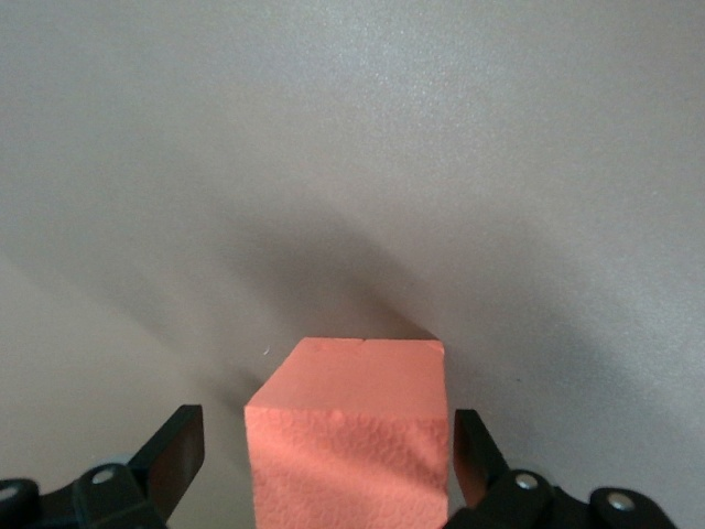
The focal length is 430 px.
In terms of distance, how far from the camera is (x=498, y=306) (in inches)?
6.67

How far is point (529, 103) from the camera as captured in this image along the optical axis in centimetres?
15.3

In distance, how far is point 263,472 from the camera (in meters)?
0.13

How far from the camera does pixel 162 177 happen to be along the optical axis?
17.9 cm

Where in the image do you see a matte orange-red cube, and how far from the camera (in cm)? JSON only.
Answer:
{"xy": [350, 435], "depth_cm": 12.3}

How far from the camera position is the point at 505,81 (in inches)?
6.01

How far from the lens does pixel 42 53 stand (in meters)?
0.18

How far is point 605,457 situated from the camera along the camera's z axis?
0.17 m

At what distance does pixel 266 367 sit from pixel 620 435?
15.1 cm

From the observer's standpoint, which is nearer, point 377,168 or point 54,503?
point 54,503

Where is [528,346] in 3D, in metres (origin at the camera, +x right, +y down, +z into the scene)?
(0.069, 0.031, 0.171)

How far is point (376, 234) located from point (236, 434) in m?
0.12

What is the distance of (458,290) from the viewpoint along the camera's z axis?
0.17m

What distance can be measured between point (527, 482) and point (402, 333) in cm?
8.1

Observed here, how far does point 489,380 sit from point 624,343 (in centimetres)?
5.3

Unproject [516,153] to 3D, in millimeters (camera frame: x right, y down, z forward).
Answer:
(59, -43, 157)

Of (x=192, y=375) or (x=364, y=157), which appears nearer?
(x=364, y=157)

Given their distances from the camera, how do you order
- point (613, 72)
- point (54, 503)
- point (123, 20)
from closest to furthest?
point (54, 503) → point (613, 72) → point (123, 20)
